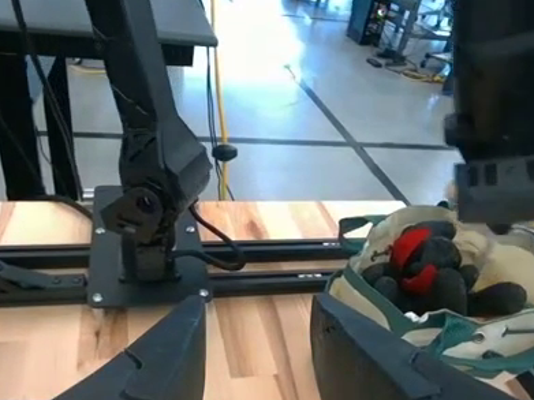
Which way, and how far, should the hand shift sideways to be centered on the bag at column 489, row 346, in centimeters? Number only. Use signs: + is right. +18.4
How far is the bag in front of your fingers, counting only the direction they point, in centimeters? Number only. 17.6
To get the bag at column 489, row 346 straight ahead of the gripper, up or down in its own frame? down
